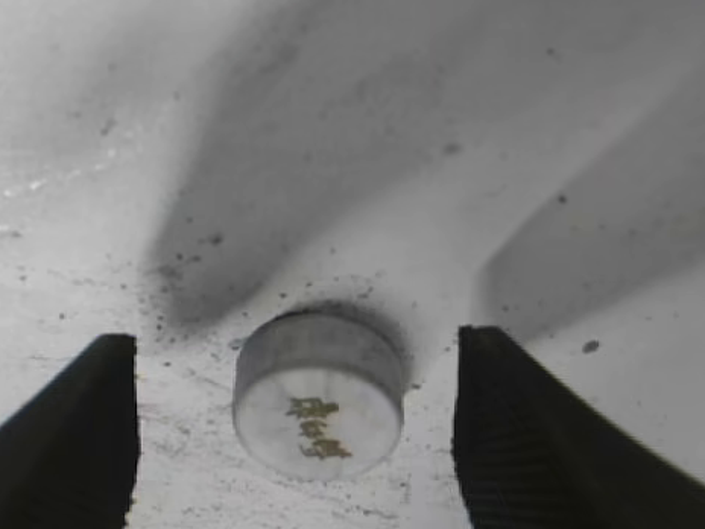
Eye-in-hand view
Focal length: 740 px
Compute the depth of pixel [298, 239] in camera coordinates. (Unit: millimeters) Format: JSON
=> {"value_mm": 118}
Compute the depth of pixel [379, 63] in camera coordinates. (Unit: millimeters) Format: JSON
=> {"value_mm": 99}
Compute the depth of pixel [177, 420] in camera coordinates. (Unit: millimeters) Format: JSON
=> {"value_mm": 144}
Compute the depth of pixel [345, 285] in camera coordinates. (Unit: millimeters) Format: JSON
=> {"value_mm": 123}
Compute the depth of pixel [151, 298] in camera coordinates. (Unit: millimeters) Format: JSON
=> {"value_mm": 126}
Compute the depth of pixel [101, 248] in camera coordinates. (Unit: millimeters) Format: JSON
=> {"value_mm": 120}
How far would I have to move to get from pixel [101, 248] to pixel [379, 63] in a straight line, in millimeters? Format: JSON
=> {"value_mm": 55}
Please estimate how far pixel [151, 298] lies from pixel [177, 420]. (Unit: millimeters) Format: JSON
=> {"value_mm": 30}
